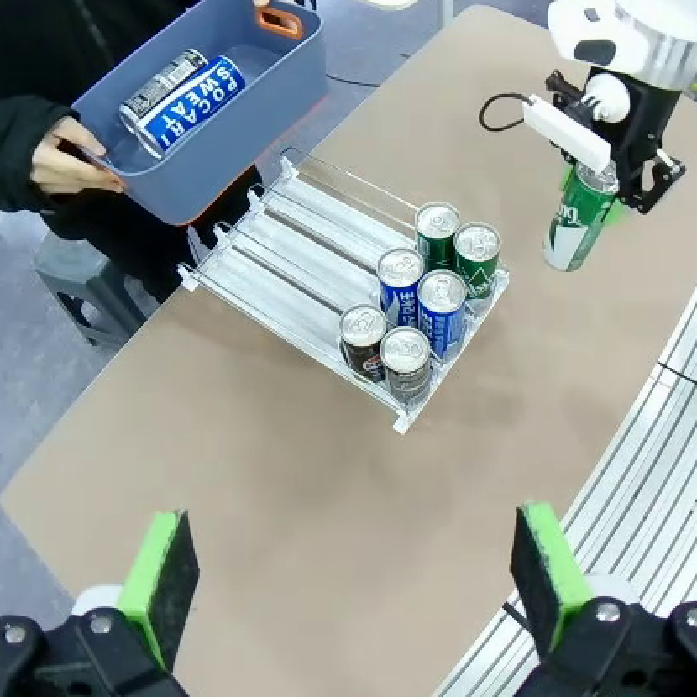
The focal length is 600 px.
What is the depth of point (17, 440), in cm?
172.7
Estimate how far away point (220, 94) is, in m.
0.638
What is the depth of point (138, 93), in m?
0.643
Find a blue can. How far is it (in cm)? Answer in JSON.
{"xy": [209, 91], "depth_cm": 63.1}
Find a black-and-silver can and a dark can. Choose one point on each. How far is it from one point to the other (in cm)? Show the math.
Black-and-silver can: pixel (407, 351), depth ≈ 62.2 cm
Dark can: pixel (361, 324), depth ≈ 64.1 cm
Difference across the image ≈ 5.4 cm
Depth difference = 64.1 - 62.2 = 1.9 cm
Straight-line distance = sqrt(difference across the image^2 + depth difference^2) = sqrt(5.4^2 + 1.9^2) = 5.7 cm
